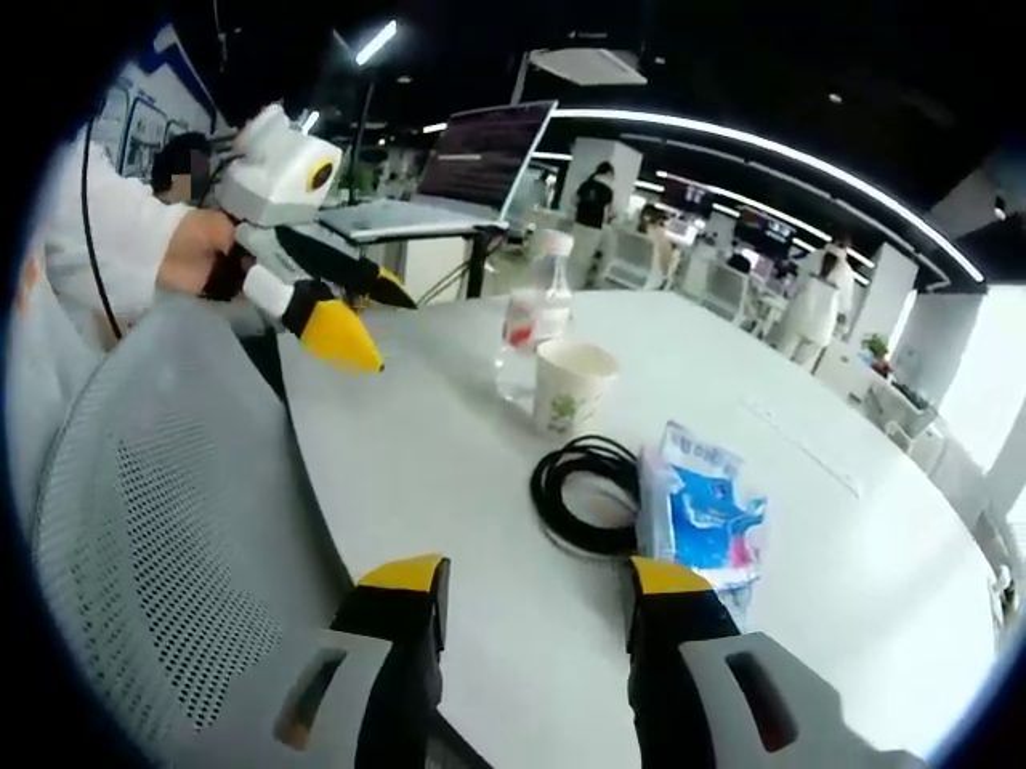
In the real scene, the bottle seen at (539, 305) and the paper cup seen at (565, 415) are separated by 101 mm, point to point.
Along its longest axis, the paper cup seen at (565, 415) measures 89 mm.
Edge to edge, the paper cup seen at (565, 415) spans 61 mm.
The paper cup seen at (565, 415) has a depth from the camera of 300 mm.
